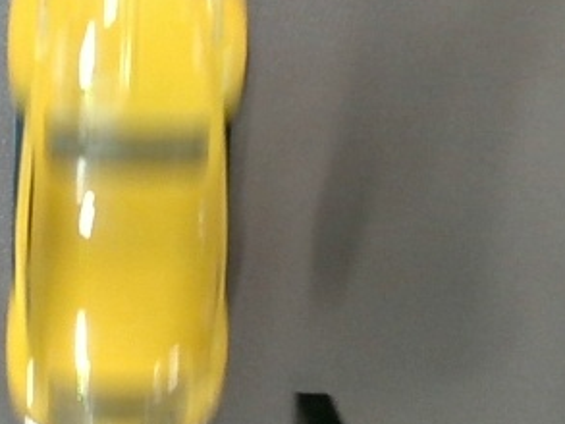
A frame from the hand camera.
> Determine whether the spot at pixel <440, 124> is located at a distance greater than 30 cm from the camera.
No
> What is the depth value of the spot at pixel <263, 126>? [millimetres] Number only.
161
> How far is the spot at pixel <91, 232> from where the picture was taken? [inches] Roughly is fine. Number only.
5
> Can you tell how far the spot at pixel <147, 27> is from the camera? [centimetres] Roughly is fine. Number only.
12
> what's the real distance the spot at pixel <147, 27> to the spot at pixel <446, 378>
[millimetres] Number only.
109
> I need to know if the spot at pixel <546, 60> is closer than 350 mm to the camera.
Yes
